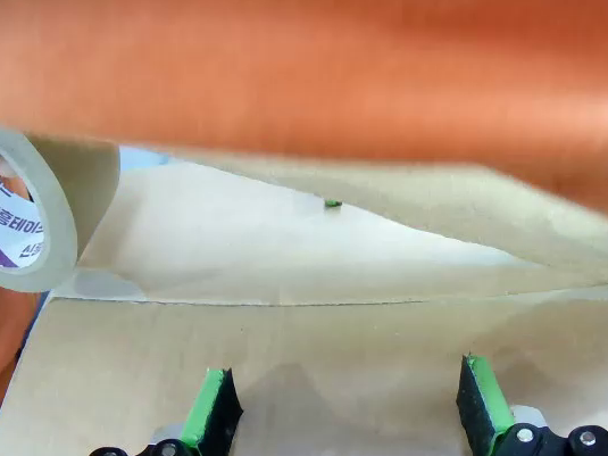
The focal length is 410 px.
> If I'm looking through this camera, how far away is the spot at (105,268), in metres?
I'd estimate 0.359 metres.
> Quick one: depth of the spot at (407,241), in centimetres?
The spot at (407,241) sits about 33.6 centimetres away.
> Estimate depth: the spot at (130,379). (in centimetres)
It's roughly 26.8 centimetres from the lens.
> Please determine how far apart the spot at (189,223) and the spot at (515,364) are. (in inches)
I get 12.2 inches.
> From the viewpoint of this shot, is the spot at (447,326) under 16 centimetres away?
Nope
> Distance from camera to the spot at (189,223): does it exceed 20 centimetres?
Yep
